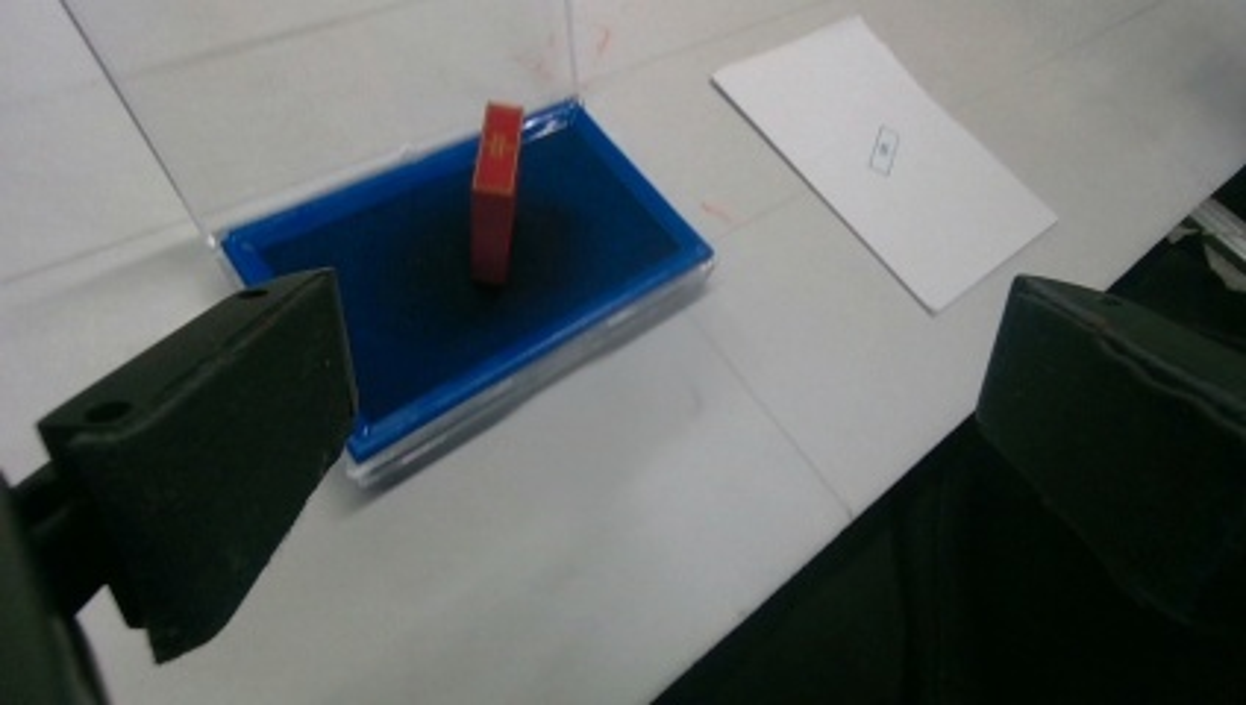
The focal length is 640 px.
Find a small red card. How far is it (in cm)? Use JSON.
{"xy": [495, 183], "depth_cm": 16.7}
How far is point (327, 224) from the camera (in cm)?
19.8
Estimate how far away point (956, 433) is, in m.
0.233
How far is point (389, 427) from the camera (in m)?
0.172
